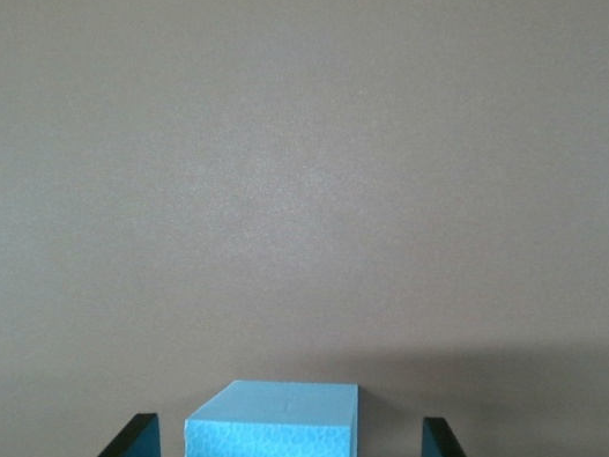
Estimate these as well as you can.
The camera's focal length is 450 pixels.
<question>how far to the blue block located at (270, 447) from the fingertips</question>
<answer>0.020 meters</answer>
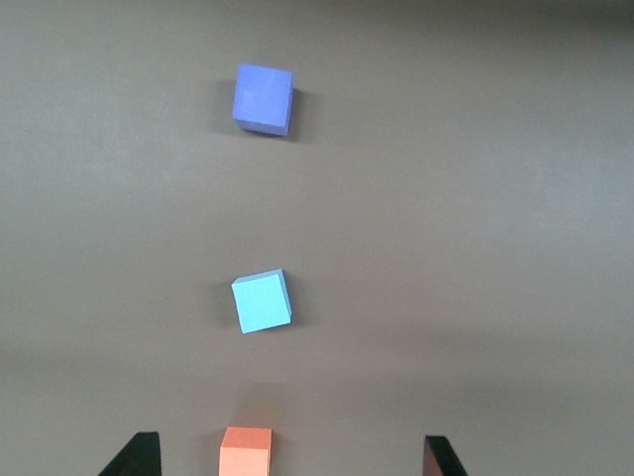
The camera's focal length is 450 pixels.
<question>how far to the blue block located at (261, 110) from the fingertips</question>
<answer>0.431 meters</answer>
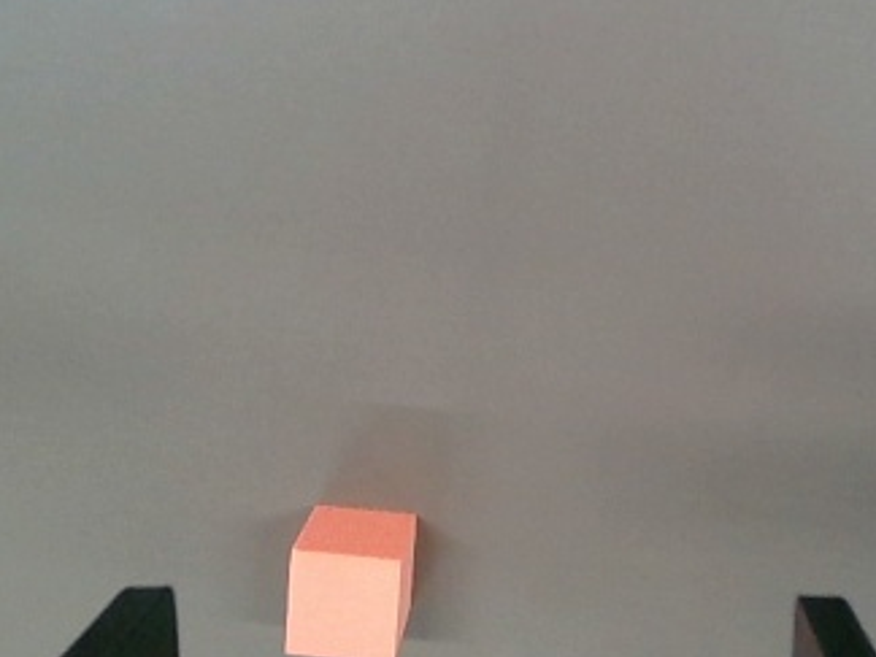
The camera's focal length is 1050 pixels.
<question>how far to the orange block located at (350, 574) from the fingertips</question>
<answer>0.437 meters</answer>
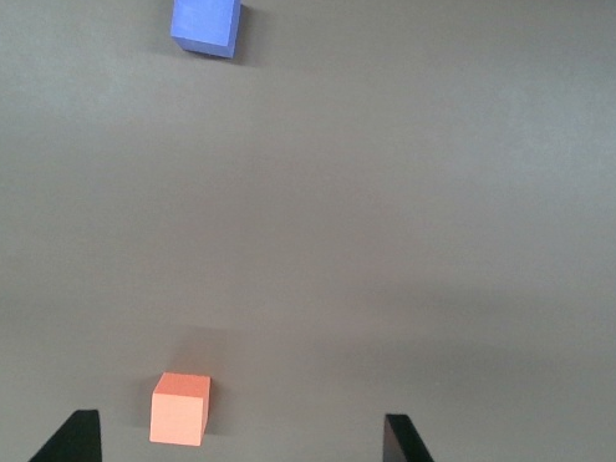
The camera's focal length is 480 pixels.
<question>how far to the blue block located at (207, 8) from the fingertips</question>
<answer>0.445 meters</answer>
